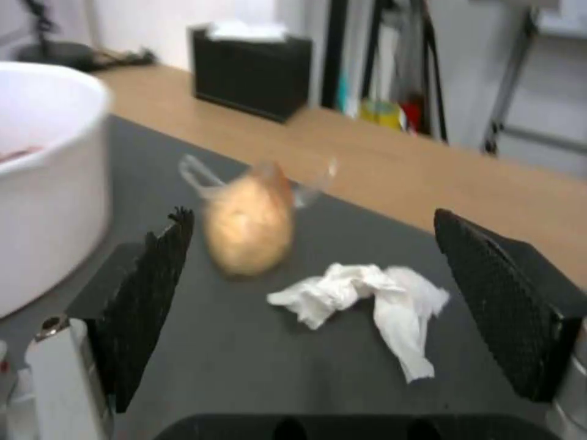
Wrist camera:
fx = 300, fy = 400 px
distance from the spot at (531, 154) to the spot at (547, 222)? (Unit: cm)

It comes to 248.1 centimetres.

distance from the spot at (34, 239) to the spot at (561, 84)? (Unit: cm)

It comes to 291.0 centimetres.

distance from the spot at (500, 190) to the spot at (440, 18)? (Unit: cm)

It comes to 225.9 centimetres.

